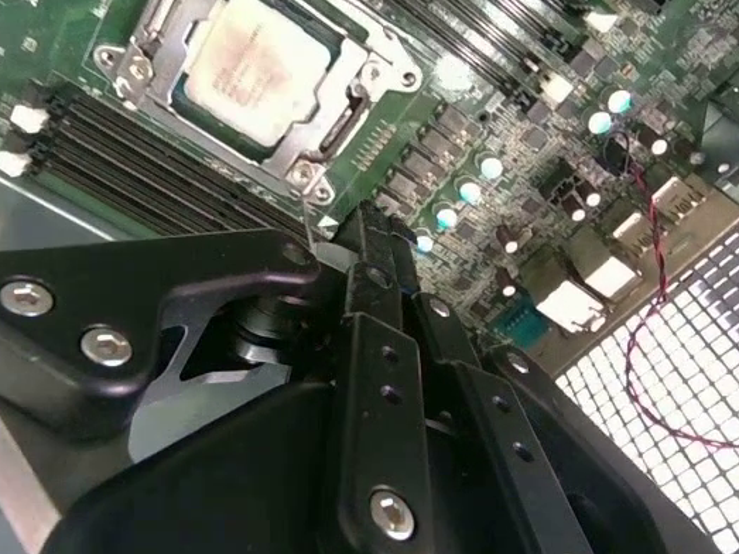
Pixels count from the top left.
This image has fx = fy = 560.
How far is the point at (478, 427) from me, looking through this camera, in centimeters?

Roughly 8.7 centimeters.

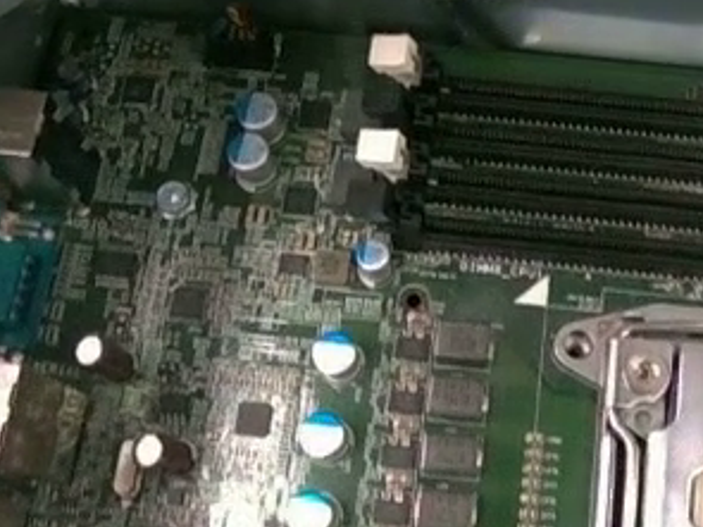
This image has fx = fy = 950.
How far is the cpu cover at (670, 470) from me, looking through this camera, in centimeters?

Roughly 16.1 centimeters.

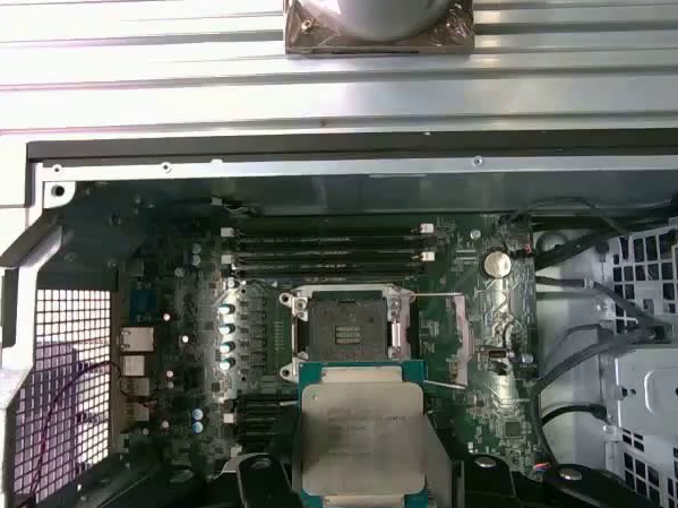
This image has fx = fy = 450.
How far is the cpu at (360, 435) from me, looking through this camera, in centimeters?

Roughly 15.8 centimeters.

